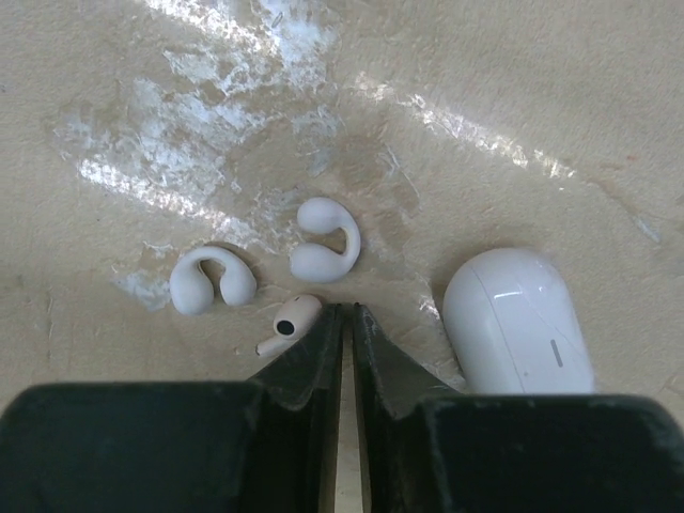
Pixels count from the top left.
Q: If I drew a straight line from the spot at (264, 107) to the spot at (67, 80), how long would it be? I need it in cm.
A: 6.4cm
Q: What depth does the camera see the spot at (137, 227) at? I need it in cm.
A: 14.5cm
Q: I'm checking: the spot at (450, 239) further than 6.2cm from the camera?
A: yes
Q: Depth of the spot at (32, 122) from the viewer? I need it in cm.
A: 13.7cm
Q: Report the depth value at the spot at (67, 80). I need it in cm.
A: 13.3cm
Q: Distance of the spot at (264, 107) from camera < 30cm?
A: yes
